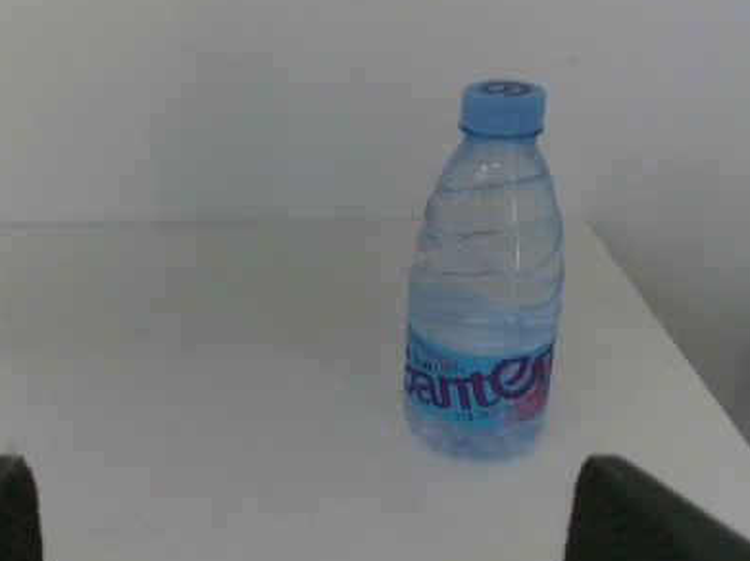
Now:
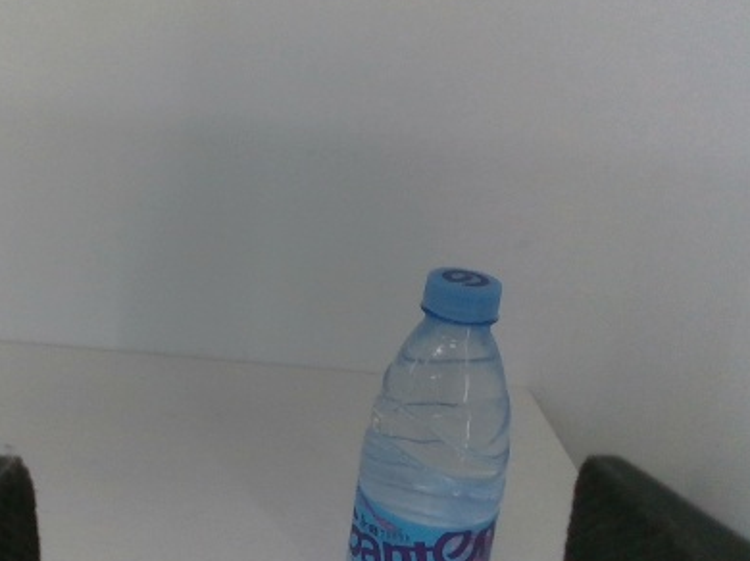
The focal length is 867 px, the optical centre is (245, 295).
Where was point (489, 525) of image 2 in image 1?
[547, 349]
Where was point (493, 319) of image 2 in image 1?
[538, 130]
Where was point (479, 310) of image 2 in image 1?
[523, 121]
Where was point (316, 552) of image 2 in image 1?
[372, 396]
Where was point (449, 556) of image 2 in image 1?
[506, 383]
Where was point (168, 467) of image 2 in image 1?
[216, 330]
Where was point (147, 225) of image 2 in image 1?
[167, 88]
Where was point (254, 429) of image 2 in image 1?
[300, 285]
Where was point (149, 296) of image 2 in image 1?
[179, 163]
